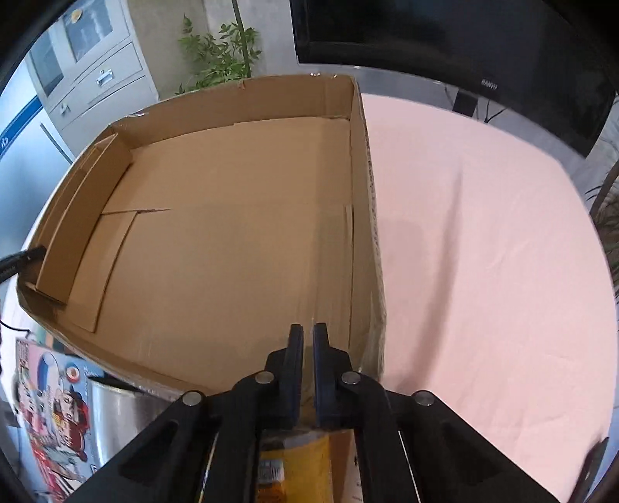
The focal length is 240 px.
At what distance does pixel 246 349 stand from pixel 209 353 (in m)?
0.03

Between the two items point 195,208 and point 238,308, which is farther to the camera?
point 195,208

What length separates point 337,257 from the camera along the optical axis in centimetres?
18.7

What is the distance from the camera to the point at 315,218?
0.670 feet

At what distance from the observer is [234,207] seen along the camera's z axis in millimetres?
218

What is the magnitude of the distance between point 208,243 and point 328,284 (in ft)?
0.37

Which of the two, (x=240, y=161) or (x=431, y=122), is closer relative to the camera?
(x=240, y=161)

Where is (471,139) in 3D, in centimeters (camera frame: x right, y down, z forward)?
(29.3, -23.1, 30.9)

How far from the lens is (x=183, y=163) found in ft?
0.85

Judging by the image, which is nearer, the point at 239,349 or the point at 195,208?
the point at 239,349

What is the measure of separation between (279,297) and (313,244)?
0.05m

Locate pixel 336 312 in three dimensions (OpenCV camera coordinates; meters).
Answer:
(0.020, 0.032, 0.169)

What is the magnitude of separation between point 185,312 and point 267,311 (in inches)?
2.84

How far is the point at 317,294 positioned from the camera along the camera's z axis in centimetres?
17.6

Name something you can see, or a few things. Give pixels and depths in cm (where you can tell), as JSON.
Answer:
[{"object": "box", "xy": [232, 240], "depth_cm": 20.2}, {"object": "cloth", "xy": [484, 240], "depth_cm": 21.7}, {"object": "dark screen", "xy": [464, 47]}]

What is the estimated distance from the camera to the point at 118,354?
0.536 ft

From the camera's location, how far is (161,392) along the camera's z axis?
102mm

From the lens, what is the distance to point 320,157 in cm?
23.5
